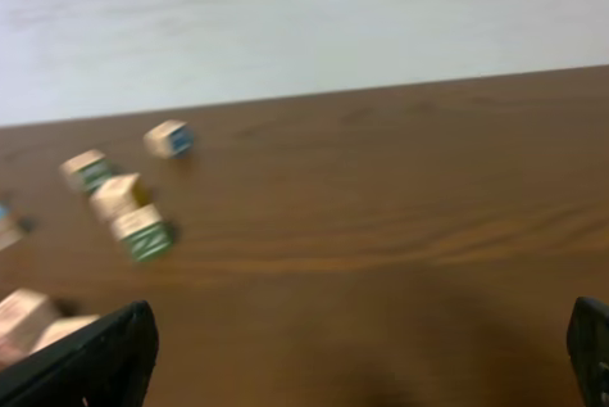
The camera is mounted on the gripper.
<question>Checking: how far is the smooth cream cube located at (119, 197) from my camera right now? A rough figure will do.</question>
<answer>38 centimetres</answer>
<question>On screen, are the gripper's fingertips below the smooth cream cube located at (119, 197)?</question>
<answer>yes</answer>
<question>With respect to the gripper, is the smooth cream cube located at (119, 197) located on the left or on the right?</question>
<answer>left</answer>
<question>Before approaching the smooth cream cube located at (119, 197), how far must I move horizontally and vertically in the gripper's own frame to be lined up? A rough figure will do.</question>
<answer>left 22 centimetres, then down 10 centimetres</answer>
